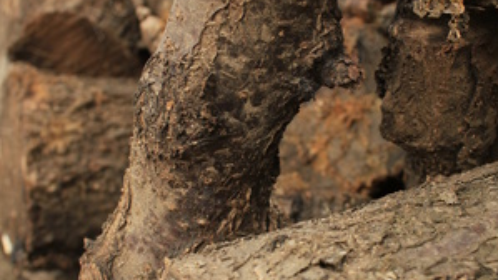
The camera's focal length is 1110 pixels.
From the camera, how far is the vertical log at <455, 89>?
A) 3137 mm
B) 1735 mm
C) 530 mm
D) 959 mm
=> C) 530 mm
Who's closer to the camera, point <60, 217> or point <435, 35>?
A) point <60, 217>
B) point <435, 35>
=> B) point <435, 35>
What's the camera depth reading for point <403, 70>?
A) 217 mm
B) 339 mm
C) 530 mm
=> C) 530 mm
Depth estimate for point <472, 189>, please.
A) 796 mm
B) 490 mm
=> B) 490 mm
